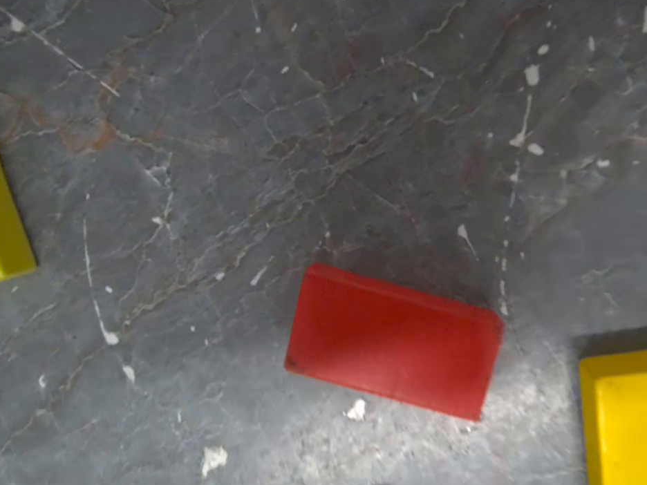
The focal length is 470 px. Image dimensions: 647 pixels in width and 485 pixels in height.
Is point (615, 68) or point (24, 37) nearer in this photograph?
point (615, 68)

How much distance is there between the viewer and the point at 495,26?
13.3 cm

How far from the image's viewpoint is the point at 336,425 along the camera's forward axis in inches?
6.14

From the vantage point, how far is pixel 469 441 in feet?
0.486

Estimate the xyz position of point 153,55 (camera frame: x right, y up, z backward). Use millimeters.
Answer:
(-49, 52, -153)

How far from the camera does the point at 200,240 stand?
15.6 cm

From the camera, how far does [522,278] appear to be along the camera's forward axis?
0.456 ft

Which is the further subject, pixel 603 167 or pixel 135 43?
pixel 135 43

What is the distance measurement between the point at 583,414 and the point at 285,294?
0.104 meters

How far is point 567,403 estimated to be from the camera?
141mm

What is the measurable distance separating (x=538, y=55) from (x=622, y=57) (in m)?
0.025

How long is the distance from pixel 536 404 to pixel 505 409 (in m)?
0.010

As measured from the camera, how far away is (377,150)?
143 mm

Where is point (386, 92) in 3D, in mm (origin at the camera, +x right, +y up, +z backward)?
(20, 42, -141)

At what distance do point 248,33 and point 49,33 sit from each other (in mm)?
60

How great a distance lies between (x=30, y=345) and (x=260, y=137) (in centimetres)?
10.0

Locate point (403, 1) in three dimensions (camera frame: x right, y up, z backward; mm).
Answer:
(24, 66, -137)

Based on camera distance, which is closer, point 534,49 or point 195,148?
point 534,49

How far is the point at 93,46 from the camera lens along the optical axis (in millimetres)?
156

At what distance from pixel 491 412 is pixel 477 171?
0.074 metres

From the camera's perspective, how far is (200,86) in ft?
0.496
